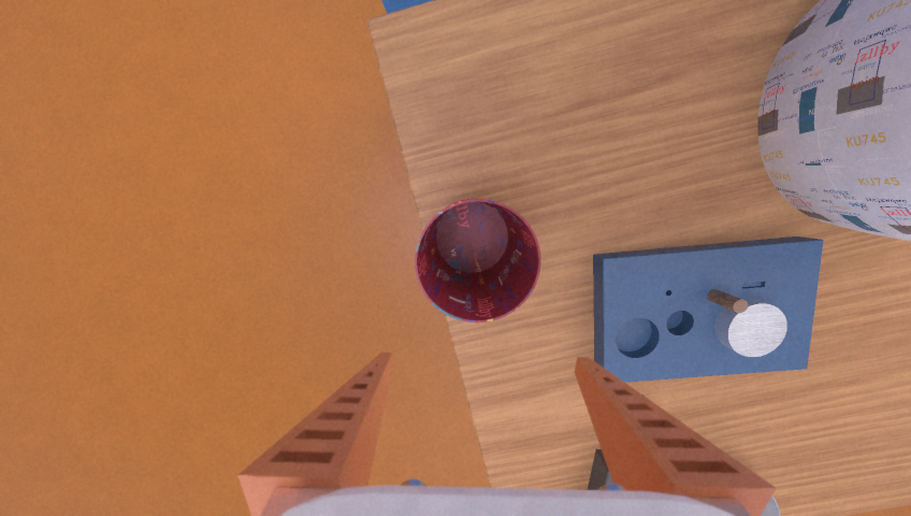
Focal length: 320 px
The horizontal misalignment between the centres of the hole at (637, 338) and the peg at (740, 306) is 79 millimeters.
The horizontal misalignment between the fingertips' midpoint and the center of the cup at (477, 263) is 16 millimeters.
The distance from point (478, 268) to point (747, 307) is 232 millimeters.
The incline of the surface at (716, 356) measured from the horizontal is 0°.
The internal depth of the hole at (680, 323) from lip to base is 16 millimeters.
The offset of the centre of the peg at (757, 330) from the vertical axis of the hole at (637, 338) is 99 millimeters.
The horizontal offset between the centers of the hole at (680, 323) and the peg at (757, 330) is 59 millimeters.
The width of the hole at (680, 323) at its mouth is 26 millimeters.
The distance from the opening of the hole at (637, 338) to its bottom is 13 millimeters.
